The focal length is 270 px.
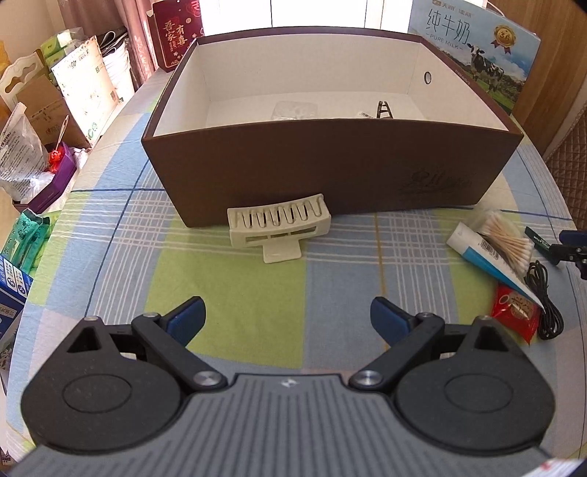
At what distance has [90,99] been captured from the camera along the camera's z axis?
82.6cm

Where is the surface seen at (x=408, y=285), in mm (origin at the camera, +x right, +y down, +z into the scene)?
(112, 48, 235)

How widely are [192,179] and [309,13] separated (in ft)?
4.97

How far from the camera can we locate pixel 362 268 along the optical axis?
0.806 feet

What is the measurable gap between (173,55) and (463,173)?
56.6 centimetres

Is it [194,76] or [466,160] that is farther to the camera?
[194,76]

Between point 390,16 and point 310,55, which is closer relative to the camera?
point 310,55

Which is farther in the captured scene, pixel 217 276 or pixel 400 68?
pixel 400 68

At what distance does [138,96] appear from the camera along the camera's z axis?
16.70 inches

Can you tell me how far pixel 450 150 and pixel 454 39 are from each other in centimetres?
40.3

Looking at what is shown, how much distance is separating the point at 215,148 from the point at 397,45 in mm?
340

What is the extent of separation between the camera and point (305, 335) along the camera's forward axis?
0.701ft

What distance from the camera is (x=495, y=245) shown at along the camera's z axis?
235 millimetres

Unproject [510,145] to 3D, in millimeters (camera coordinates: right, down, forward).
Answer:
(217, -86, 191)

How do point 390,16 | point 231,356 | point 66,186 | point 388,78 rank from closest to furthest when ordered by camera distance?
point 231,356 < point 388,78 < point 66,186 < point 390,16

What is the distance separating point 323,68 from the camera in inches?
14.03

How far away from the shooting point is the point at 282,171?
0.21 meters

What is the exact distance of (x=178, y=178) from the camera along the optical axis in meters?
0.20

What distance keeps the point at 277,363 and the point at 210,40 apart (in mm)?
398

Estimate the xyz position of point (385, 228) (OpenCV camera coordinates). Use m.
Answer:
(0.098, -0.006, 0.268)

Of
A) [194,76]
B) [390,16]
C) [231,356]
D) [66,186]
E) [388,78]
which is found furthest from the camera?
[390,16]

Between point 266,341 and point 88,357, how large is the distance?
6.61 inches

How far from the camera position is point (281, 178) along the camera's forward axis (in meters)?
0.22
